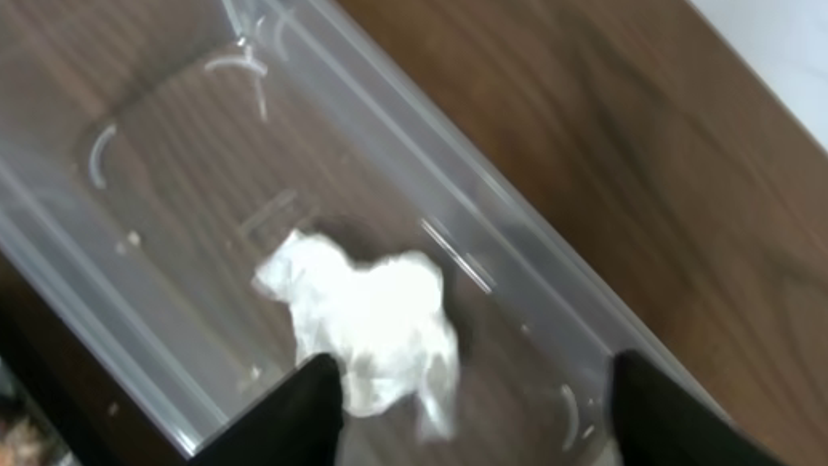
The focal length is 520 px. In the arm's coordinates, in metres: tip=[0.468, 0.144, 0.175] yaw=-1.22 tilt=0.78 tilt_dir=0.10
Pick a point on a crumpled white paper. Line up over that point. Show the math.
Crumpled white paper: pixel (367, 314)
Going straight down, the gripper lands at: (388, 362)
Offset right in the image ≈ -0.012 m
Offset up in the image ≈ 0.022 m
Image right, in the arm's axes = (cos(yaw), sin(yaw)) = (cos(-1.22), sin(-1.22)) = (0.344, -0.939)
Image up, in the arm's axes = (-sin(yaw), cos(yaw)) = (0.939, 0.344)
Move = offset right × image right + offset up × image up = -0.012 × (0.344, -0.939) + 0.022 × (0.939, 0.344) = (0.017, 0.019) m
New position = tip + move = (0.468, 0.144) + (0.017, 0.019) = (0.485, 0.163) m
Length of the move = √(0.017² + 0.019²) = 0.025 m
Lined up before moving (within 0.02 m)? 0.025 ≥ 0.02, so no
